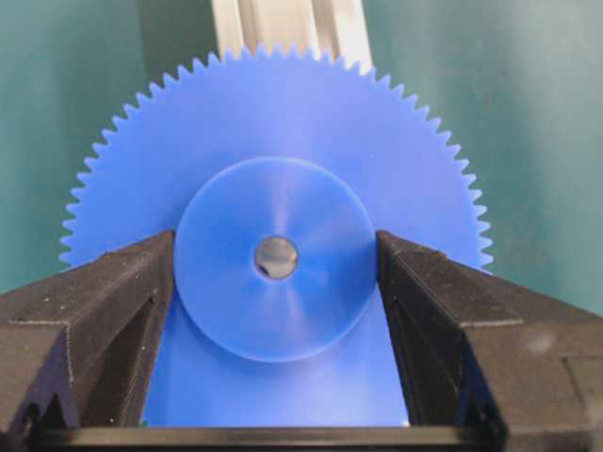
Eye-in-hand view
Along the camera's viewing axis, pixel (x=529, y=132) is 22.9 cm out.
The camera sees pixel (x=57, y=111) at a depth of 26.3 cm.
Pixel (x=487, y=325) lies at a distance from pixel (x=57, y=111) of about 22.3 cm.
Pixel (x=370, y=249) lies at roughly 15.9 cm from the camera.
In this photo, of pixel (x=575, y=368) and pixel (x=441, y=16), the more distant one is pixel (x=441, y=16).
